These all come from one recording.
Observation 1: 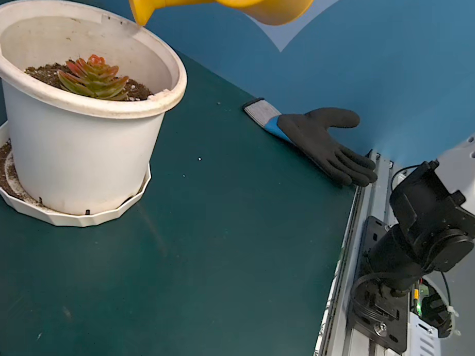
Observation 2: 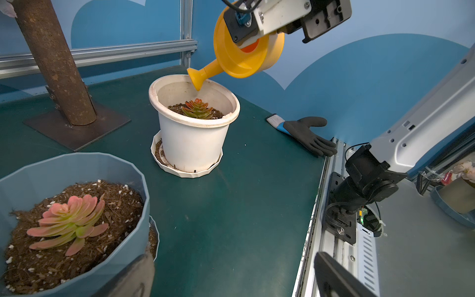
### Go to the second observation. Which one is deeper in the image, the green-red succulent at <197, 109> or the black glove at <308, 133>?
The black glove.

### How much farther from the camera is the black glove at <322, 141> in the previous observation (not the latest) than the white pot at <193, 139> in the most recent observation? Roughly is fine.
28 cm.

